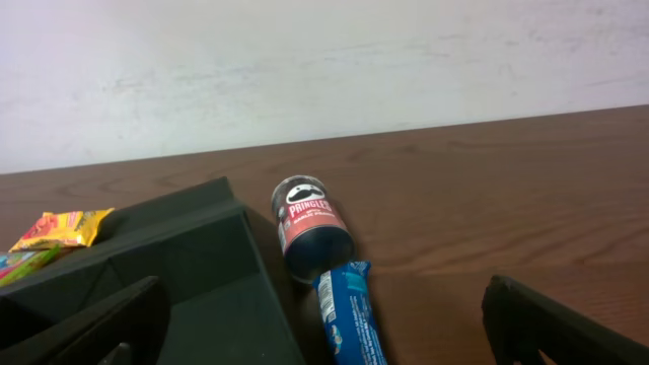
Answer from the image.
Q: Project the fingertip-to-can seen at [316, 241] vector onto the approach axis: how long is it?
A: That'd be 6.7 in.
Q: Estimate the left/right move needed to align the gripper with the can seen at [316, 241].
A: Approximately 0.2 in left.
